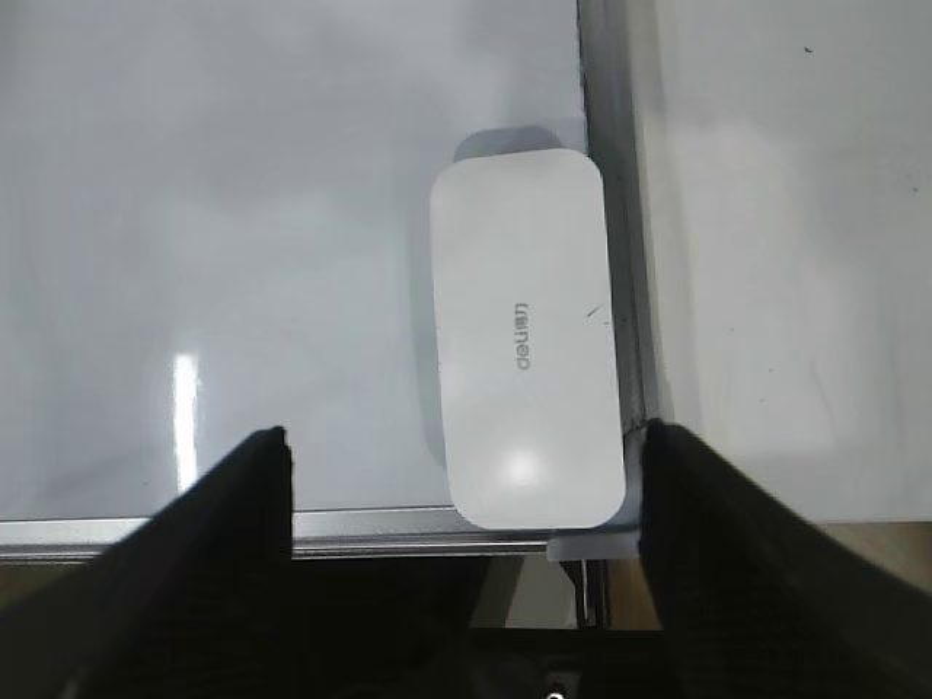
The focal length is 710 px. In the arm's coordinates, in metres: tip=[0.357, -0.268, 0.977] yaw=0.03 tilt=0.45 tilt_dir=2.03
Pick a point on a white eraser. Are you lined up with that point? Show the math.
White eraser: pixel (527, 363)
Spot straight below the gripper: (528, 386)
Error right in the image ≈ -0.001 m
Error up in the image ≈ 0.008 m
Image right, in the arm's axes = (cos(yaw), sin(yaw)) = (cos(0.03), sin(0.03)) = (1.000, 0.030)
Image up, in the arm's axes = (-sin(yaw), cos(yaw)) = (-0.030, 1.000)
Move = error right × image right + error up × image up = -0.001 × (1.000, 0.030) + 0.008 × (-0.030, 1.000) = (-0.001, 0.008) m
New position = tip + move = (0.357, -0.268) + (-0.001, 0.008) = (0.356, -0.260) m
Length of the move = √((-0.001)² + 0.008²) = 0.008 m
Lined up (within 0.02 m)? 0.008 < 0.02, so yes
